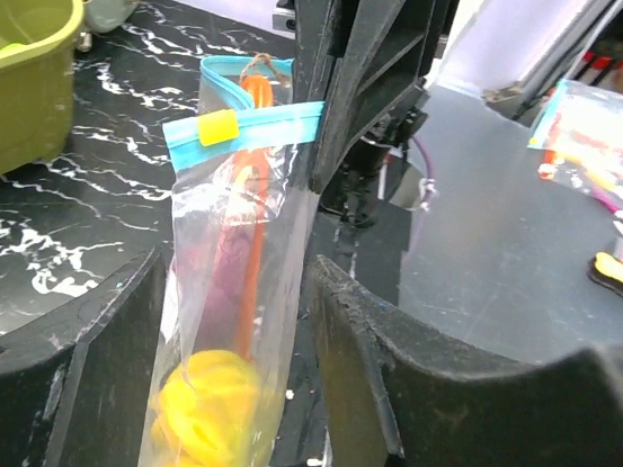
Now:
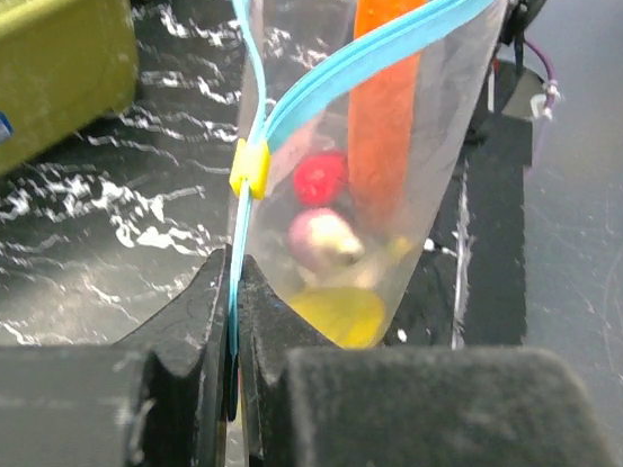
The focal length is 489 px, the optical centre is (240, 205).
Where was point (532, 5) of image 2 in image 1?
[416, 119]
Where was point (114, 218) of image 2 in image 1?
[31, 265]
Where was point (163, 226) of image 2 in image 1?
[80, 277]
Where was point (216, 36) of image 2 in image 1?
[149, 99]
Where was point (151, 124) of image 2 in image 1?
[78, 176]
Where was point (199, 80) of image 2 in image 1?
[129, 140]
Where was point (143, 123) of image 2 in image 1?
[70, 174]
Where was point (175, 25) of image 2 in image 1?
[110, 83]
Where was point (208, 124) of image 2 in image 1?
[133, 183]
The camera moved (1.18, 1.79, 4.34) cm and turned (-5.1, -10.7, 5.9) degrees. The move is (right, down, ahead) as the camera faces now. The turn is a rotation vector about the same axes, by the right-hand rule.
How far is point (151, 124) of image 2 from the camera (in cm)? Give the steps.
Match in image 1: (78, 176)
Lens distortion: small
With the camera's turn undone = (78, 176) rotated by (5.1, 10.7, -5.9) degrees = (169, 146)
Disparity in y = 146 - 124 = 22 px
Pixels from centre = 146 - 205 = -59 px
Depth = (focal length * move down - pixels from centre * move ahead) / disparity = (489 * 1.79 - (-59) * 4.34) / 22 = (875.31 - (-256.06)) / 22 = 1131.37 / 22 = 51.4 cm
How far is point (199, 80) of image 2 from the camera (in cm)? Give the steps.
Match in image 1: (129, 140)
Lens distortion: small
With the camera's turn undone = (129, 140) rotated by (5.1, 10.7, -5.9) degrees = (213, 104)
Disparity in y = 104 - 80 = 24 px
Pixels from centre = 104 - 205 = -101 px
Depth = (focal length * move down - pixels from centre * move ahead) / disparity = (489 * 1.79 - (-101) * 4.34) / 24 = (875.31 - (-438.34)) / 24 = 1313.65 / 24 = 54.7 cm
